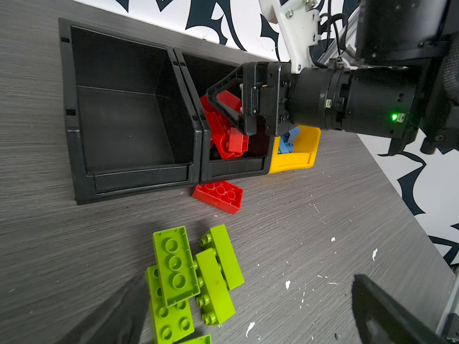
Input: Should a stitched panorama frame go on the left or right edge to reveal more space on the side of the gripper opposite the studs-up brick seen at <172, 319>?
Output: Right.
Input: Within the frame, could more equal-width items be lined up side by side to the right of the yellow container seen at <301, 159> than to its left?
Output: No.
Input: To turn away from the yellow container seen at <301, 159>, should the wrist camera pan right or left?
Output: Left.
